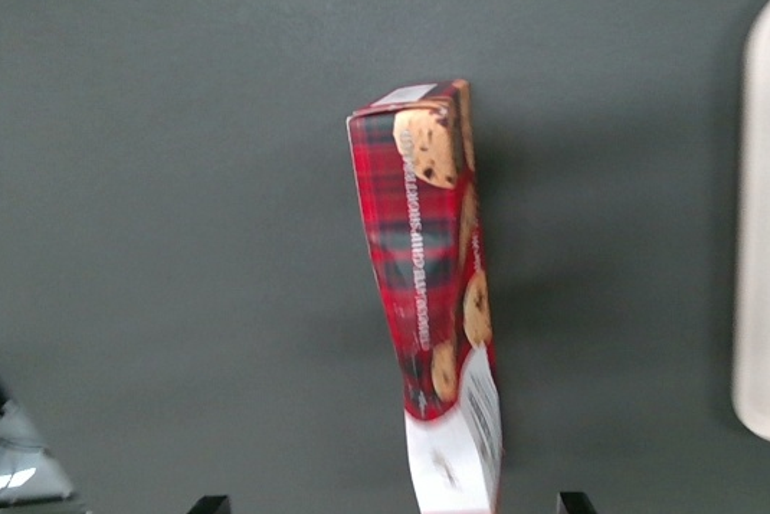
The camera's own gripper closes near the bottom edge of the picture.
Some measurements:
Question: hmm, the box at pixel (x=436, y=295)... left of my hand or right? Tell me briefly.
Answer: The box at pixel (x=436, y=295) lies to the gripper's right.

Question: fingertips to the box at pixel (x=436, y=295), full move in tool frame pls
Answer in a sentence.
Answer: Move the gripper 0.015 metres right, 0.046 metres up and 0.103 metres forward.

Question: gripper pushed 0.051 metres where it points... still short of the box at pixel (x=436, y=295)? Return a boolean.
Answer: True

